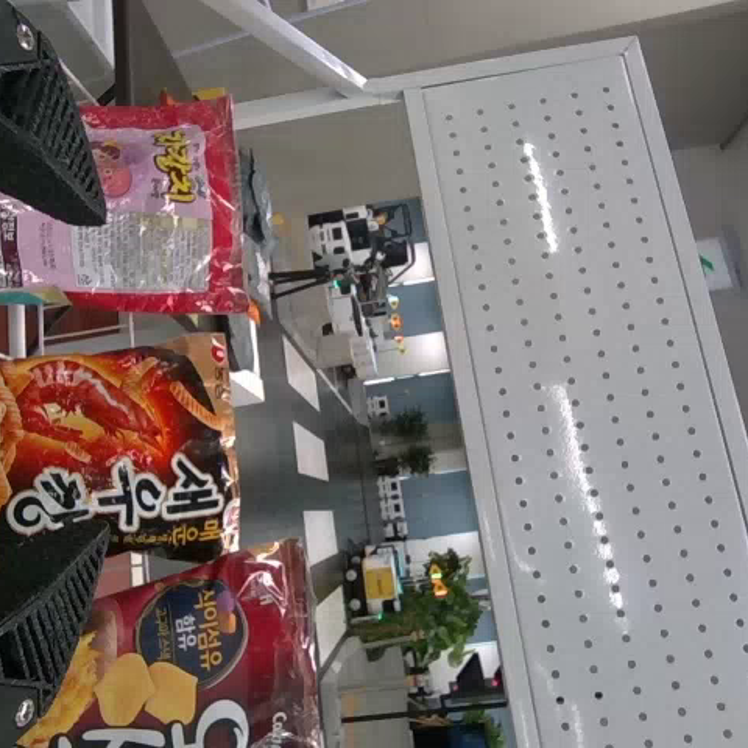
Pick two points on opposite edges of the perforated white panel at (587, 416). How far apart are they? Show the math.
Real span ~ 19.0 cm
Edges: (465, 443), (733, 384)
Apparent span = sqrt((733 - 465)**2 + (443 - 384)**2) = 274 px
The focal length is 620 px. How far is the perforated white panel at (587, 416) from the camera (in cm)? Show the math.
Depth = focal length * real span / apparent span = 620 * 19.0 / 274 = 43.0 cm
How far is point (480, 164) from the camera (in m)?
0.47
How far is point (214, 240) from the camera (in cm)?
45.8
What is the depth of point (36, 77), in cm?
11.7
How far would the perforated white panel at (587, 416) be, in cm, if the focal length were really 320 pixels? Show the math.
Depth = focal length * real span / apparent span = 320 * 19.0 / 274 = 22.2 cm
